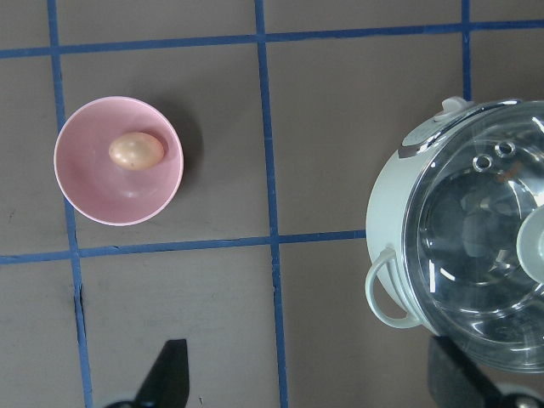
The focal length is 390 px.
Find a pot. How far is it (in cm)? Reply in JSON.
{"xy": [456, 212], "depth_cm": 42.8}
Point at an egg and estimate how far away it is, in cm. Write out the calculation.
Pixel: (134, 150)
Edges: (109, 151), (163, 151)
Size in pixels = 163 - 109 = 54 px
Physical size ≈ 5.8 cm
Distance = focal length × physical size / size in pixels = 390 × 5.8 / 54 = 41.9 cm
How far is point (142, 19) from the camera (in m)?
0.46
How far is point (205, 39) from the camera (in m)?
0.46
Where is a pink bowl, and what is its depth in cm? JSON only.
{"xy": [110, 195], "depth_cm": 45.2}
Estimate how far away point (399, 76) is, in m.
0.47
